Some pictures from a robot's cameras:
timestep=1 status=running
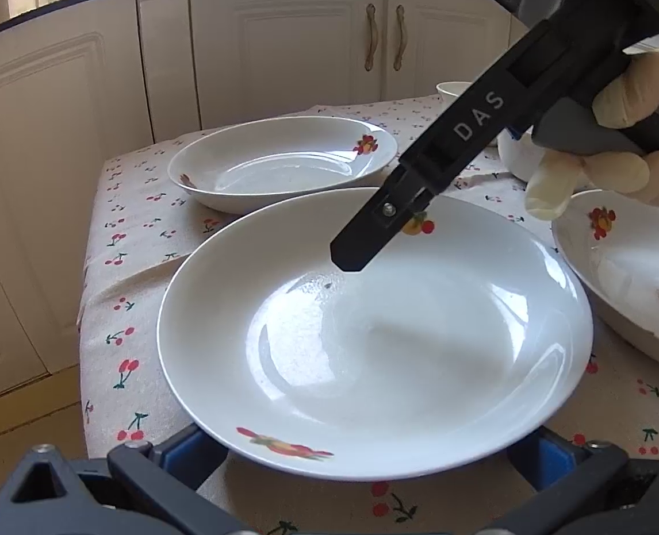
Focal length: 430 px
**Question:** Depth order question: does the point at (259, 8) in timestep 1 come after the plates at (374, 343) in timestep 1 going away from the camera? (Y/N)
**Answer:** Y

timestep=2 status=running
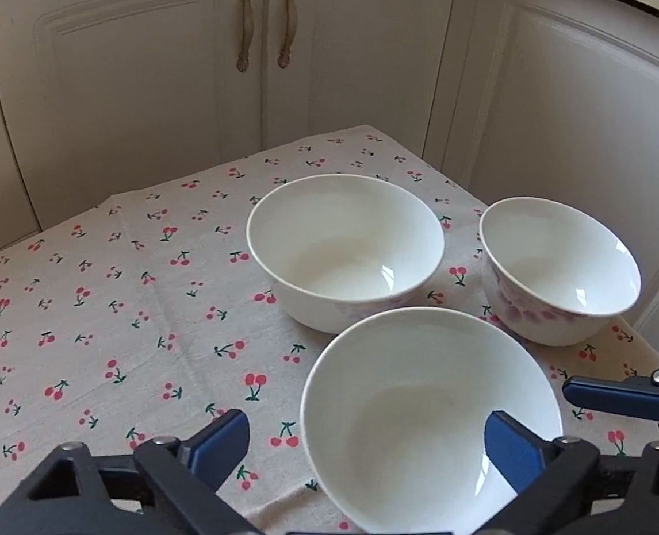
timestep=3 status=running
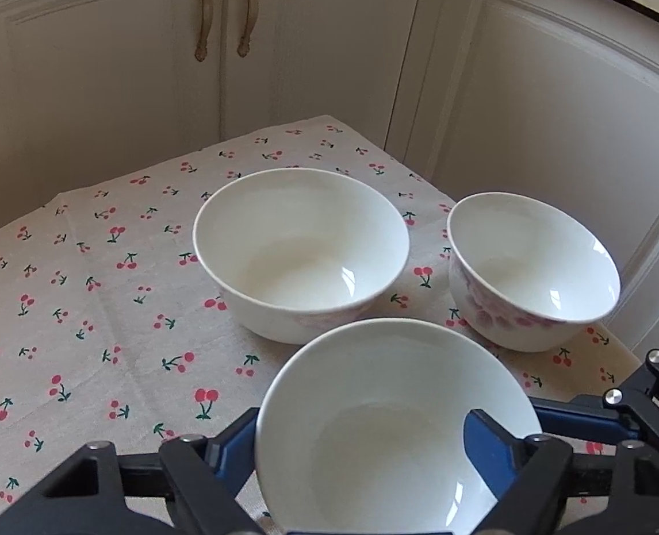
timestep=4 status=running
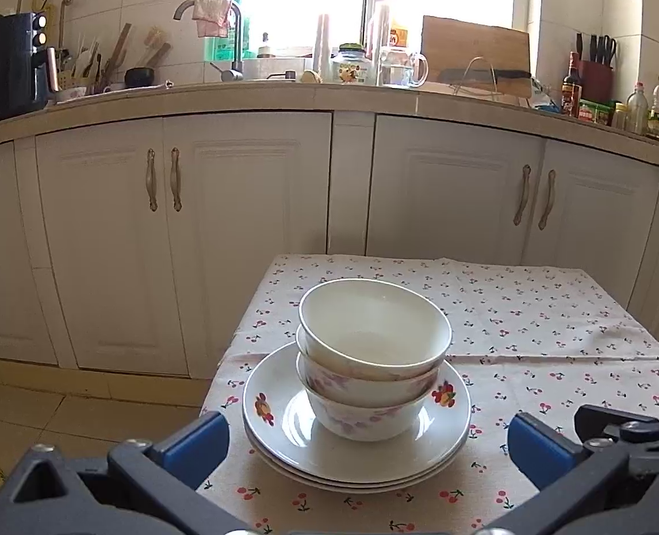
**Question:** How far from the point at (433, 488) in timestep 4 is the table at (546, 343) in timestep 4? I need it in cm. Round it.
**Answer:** Straight line: 28 cm.

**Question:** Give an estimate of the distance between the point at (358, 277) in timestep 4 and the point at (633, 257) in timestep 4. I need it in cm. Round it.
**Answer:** I'd say 82 cm.

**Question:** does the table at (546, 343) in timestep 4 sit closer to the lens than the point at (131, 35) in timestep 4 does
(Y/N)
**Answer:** Y

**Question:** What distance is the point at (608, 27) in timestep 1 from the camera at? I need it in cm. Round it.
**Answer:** 12 cm.

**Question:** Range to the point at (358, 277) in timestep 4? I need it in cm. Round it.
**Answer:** 65 cm or so.

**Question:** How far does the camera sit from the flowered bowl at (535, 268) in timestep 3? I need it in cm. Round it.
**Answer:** Roughly 27 cm from the viewpoint.

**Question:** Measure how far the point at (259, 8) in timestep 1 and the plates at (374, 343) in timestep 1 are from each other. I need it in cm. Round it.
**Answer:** The distance is about 69 cm.

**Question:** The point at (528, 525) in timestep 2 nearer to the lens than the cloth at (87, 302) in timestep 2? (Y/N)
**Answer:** Y

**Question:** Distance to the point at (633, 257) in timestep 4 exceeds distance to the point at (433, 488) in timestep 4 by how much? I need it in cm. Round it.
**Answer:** 65 cm farther.

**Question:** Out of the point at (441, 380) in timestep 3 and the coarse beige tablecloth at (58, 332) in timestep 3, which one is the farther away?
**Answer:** It's the coarse beige tablecloth at (58, 332) in timestep 3.

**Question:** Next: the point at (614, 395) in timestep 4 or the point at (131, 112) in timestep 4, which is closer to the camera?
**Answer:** It's the point at (614, 395) in timestep 4.

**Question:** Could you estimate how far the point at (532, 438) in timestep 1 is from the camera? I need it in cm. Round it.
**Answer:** The camera is 11 cm from the point at (532, 438) in timestep 1.

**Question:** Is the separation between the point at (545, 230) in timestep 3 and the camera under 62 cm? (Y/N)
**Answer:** Y

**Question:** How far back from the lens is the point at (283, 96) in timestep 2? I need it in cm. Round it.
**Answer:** Maybe 64 cm.

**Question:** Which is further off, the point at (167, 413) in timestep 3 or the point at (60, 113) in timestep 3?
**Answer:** I think the point at (60, 113) in timestep 3.

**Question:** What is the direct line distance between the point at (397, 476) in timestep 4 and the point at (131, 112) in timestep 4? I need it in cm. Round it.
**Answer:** 87 cm or so.

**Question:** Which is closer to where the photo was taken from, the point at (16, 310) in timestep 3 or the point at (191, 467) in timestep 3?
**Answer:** The point at (191, 467) in timestep 3 is closer.

